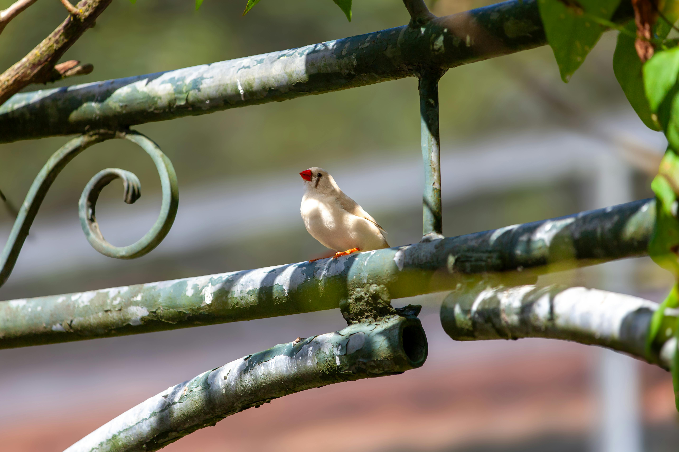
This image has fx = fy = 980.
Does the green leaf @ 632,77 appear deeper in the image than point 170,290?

Nope

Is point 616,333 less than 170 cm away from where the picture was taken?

Yep

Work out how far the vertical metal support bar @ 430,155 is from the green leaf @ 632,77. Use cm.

They're about 22.6 cm apart.

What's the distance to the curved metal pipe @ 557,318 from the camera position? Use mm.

That's 742 mm.

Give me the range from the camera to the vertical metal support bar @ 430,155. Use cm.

Close to 92.7 cm.

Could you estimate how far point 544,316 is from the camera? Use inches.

Approximately 29.6 in.

